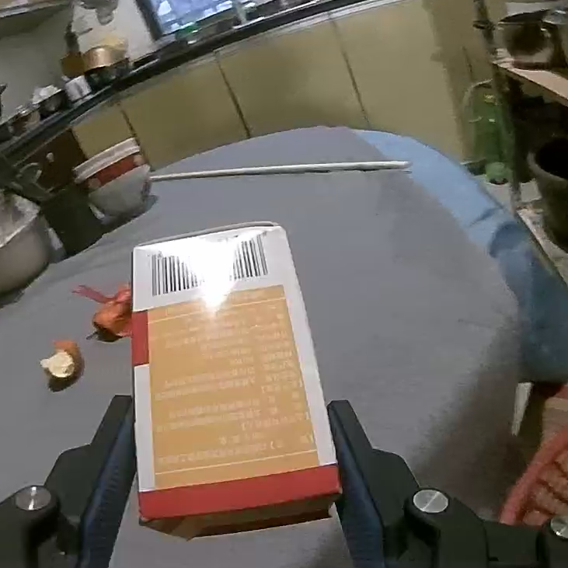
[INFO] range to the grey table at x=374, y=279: 15 inches.
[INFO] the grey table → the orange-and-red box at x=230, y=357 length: 12 inches.
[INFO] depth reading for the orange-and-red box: 4 inches.
